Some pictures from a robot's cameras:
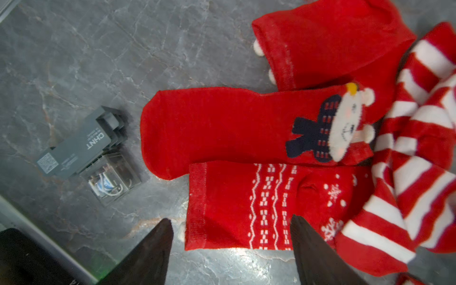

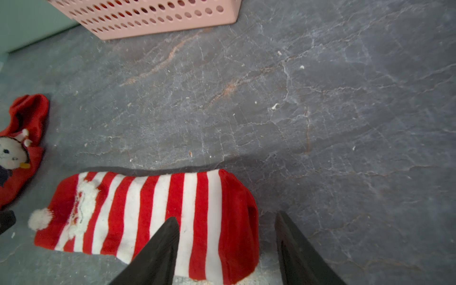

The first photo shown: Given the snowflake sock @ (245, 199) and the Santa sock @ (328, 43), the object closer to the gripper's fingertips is the snowflake sock.
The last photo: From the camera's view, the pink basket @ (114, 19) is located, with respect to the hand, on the left.
